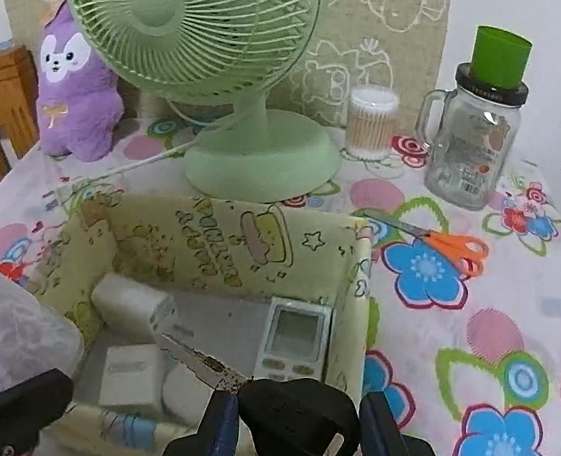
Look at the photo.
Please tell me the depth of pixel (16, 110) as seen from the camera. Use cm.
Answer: approximately 53.5 cm
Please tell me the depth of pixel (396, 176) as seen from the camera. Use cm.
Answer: approximately 45.3 cm
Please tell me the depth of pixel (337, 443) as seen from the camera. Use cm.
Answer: approximately 11.4 cm
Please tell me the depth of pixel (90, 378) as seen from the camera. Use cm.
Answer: approximately 26.7 cm
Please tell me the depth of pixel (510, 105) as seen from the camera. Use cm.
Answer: approximately 32.8 cm
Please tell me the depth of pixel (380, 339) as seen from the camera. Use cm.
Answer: approximately 30.1 cm
